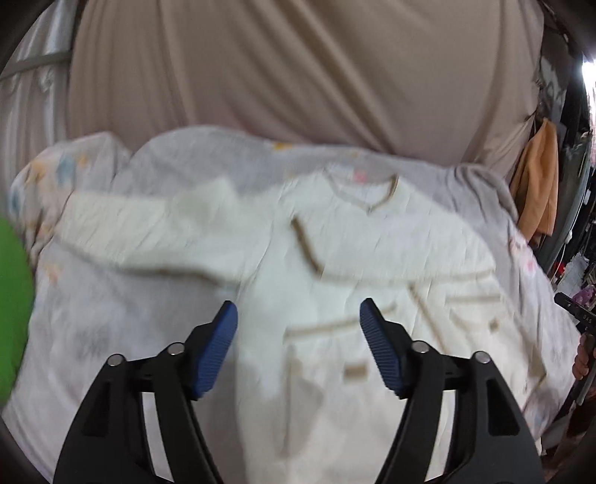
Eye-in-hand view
lens-to-surface at (235, 378) distance	21.4 centimeters
camera range to the surface at (184, 271)	31.7 centimeters
the surface at (232, 407) depth	19.4 centimeters
measured depth of the surface at (443, 335)	26.7 centimeters
the surface at (332, 246) range from camera	36.7 centimeters
closest between the surface at (164, 310) and the surface at (174, 350)	the surface at (174, 350)
